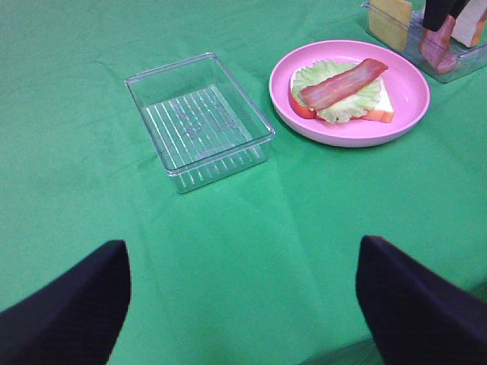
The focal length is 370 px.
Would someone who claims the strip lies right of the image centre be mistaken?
no
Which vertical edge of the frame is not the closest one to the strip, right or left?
left
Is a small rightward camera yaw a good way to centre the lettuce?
yes
